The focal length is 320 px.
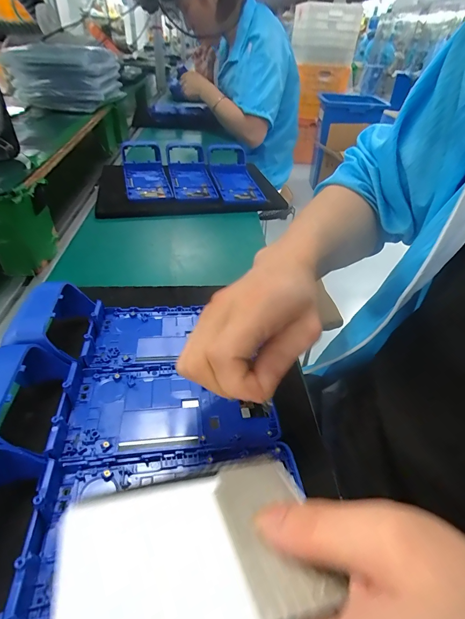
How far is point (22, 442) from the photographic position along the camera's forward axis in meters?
0.242

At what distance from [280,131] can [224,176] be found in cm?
51.6

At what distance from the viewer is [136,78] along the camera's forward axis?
110.2 centimetres

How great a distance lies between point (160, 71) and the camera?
5.386 ft

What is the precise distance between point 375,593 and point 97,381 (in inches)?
9.28

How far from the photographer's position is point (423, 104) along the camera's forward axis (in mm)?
274

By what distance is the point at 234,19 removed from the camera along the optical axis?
93.5 cm

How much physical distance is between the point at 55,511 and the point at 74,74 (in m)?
0.763

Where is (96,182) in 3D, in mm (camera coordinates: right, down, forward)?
(-284, -266, 675)

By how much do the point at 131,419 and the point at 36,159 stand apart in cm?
39.6

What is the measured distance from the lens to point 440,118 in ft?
0.847

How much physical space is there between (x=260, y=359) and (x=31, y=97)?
2.517 ft

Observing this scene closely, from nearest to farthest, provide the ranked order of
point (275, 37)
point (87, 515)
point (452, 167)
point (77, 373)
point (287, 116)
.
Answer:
1. point (87, 515)
2. point (452, 167)
3. point (77, 373)
4. point (275, 37)
5. point (287, 116)

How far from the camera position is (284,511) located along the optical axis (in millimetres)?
148

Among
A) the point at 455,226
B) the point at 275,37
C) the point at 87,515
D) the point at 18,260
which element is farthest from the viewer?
the point at 275,37

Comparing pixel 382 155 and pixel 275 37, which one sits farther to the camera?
pixel 275 37

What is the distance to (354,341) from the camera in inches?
14.10

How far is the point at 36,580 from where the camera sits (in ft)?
0.574

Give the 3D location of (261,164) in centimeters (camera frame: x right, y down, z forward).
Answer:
(10.2, -51.2, 114.4)

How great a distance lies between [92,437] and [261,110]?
3.161 ft

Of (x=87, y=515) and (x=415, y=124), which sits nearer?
(x=87, y=515)

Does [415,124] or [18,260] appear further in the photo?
[18,260]

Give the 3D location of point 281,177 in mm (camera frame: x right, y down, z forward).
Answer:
(185, -499, 1219)
